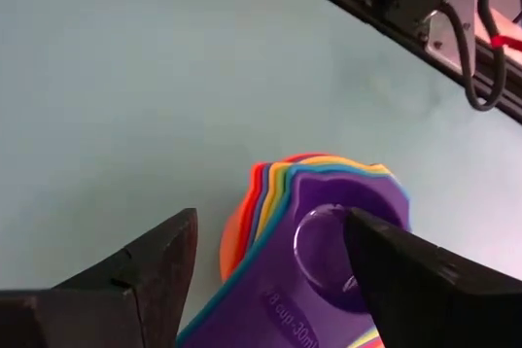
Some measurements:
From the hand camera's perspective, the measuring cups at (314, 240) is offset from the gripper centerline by 0.9 cm down.
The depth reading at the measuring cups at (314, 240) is 11.7 cm.
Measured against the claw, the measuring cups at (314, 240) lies right.
